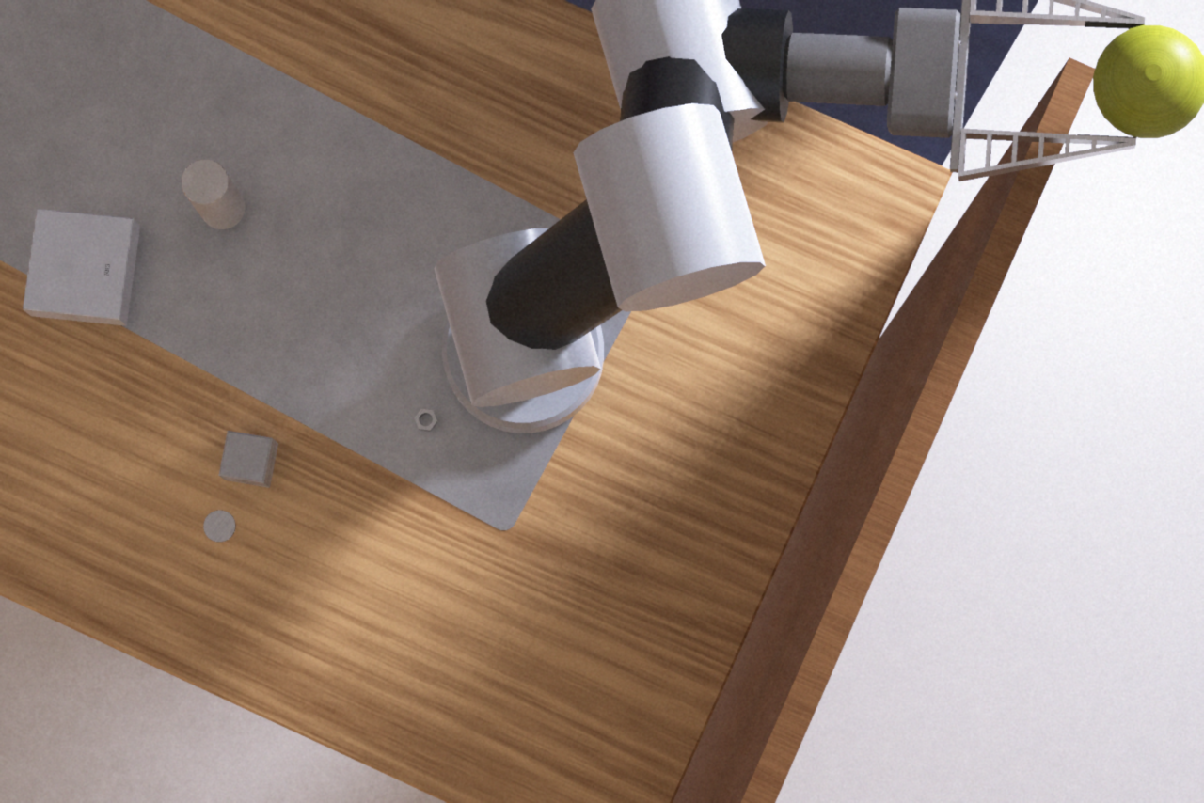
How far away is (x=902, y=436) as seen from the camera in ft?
5.00

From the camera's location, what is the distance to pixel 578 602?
1826mm

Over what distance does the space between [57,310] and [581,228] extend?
0.52 metres

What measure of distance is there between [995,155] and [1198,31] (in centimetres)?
29.2

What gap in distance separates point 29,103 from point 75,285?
0.17 m

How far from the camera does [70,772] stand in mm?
2679

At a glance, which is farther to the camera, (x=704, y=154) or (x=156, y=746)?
(x=156, y=746)

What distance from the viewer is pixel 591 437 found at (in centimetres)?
184.6

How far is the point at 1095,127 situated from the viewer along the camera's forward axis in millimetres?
2794

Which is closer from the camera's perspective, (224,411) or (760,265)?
(760,265)

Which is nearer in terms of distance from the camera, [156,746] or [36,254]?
[36,254]

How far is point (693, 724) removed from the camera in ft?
5.95

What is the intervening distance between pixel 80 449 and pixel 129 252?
0.527 ft

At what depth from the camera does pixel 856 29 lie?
7.370 ft

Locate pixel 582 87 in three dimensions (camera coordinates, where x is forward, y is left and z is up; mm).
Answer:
(1888, 16, 254)

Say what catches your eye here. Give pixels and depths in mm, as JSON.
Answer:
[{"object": "coin", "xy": [219, 526], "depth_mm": 1833}, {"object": "cube", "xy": [248, 459], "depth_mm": 1807}]

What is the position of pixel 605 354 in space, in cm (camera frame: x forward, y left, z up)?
(185.5, -0.3, 3.8)

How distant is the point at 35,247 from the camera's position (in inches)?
72.30
